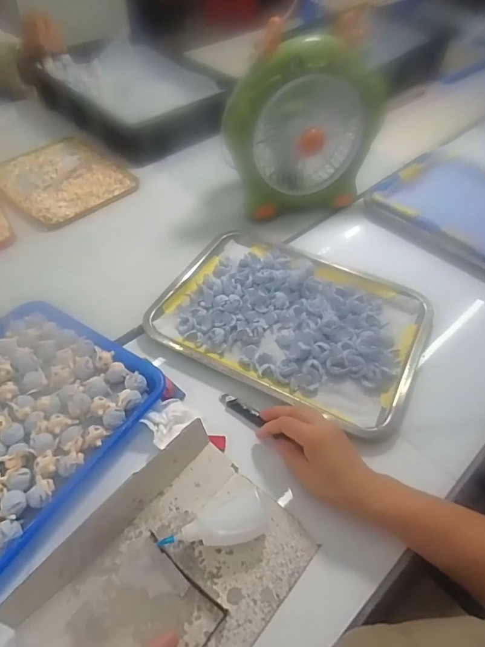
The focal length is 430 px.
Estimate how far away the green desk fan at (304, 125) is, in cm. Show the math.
Edges: (304, 34), (304, 209)
Actual size: about 28.3 cm
Size in the image = 209 - 34 = 175 px
Distance = focal length * actual size / size in the image = 430 * 28.3 / 175 = 69.5 cm
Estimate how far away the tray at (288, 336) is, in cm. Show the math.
Edges: (167, 286), (408, 401)
Actual size: about 37.5 cm
Size in the image = sqrt((408 - 167)^2 + (401 - 286)^2) = 267 px
Distance = focal length * actual size / size in the image = 430 * 37.5 / 267 = 60.4 cm
